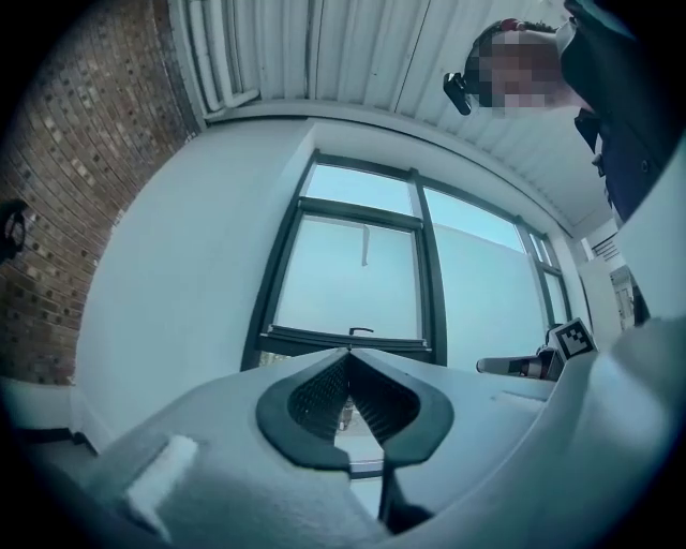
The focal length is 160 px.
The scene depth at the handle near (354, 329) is 76.5 cm.
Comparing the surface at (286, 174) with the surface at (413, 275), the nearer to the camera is the surface at (286, 174).
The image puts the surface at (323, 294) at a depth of 83.2 cm.
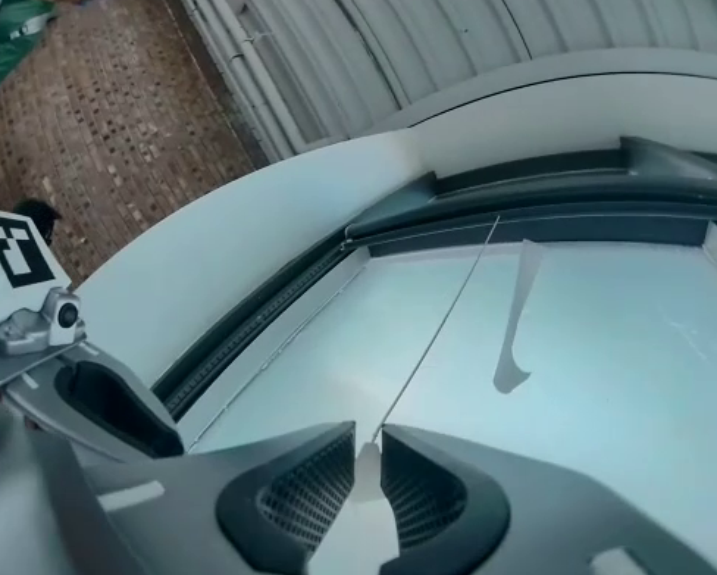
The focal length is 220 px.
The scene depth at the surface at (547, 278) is 25.7 cm.
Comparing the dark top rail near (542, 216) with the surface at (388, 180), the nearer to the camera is the dark top rail near (542, 216).
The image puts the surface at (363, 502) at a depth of 13.8 cm.
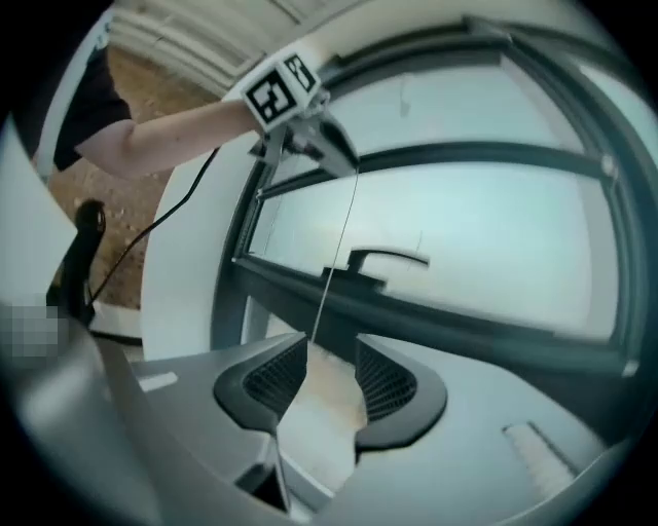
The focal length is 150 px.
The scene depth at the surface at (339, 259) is 30.5 cm.
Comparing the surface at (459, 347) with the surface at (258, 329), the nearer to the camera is the surface at (459, 347).
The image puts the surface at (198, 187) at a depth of 37.6 cm.
